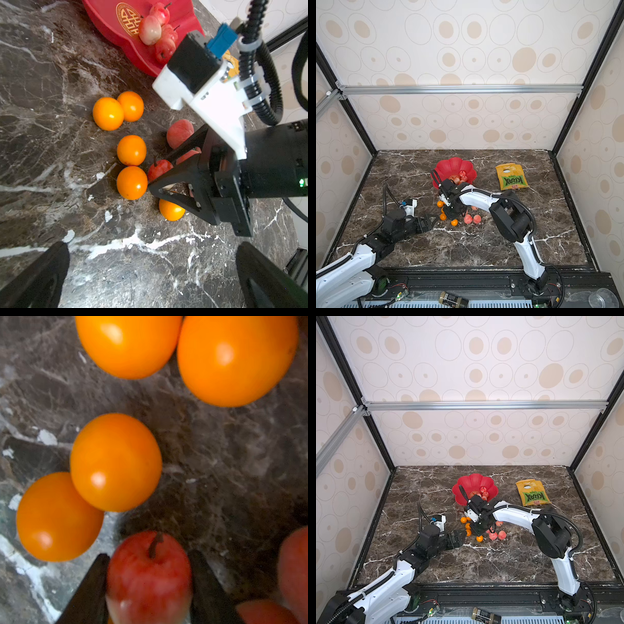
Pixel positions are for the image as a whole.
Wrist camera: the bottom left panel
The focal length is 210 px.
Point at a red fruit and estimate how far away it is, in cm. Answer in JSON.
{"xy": [148, 579], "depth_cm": 7.3}
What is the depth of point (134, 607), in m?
0.07
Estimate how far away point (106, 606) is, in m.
0.08
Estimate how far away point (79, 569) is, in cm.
11.3
